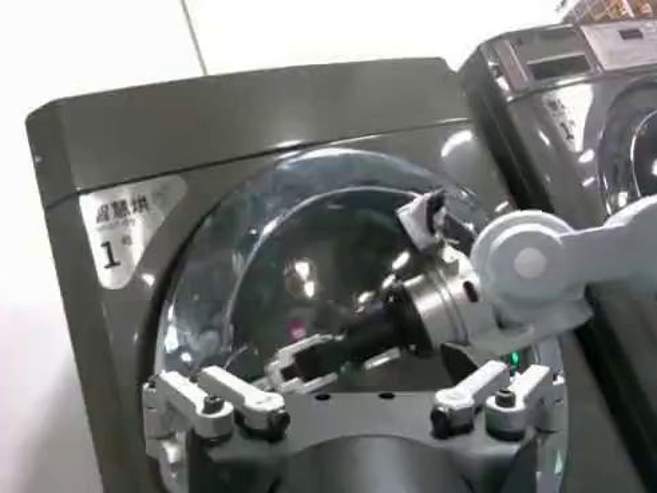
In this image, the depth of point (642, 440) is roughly 669 mm.
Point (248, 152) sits 598 mm from the camera.
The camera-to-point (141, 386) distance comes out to 473 mm.
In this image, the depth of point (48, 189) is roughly 527 mm.
